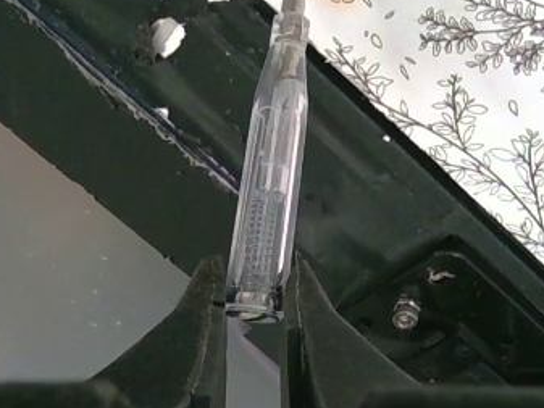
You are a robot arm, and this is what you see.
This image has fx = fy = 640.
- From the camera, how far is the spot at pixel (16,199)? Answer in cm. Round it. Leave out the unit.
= 30
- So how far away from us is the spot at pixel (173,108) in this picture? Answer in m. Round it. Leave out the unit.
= 0.25
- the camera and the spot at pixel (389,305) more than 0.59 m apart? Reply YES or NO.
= NO
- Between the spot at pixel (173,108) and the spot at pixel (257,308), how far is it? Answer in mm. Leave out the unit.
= 147
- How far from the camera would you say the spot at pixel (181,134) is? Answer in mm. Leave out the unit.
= 253
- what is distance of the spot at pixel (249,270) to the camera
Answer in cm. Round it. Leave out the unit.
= 12
